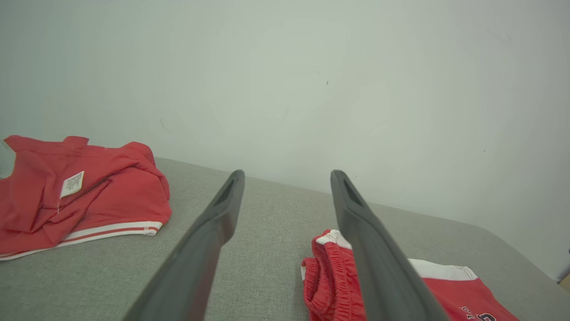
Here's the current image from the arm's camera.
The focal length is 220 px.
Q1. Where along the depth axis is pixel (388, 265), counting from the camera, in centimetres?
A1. 6.0 centimetres

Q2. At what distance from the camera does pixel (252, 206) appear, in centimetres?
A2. 36.7 centimetres

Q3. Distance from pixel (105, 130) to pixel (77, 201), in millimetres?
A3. 438 millimetres

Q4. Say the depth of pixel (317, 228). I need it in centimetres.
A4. 35.6 centimetres

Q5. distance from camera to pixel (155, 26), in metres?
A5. 0.507 metres

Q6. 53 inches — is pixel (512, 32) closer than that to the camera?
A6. yes

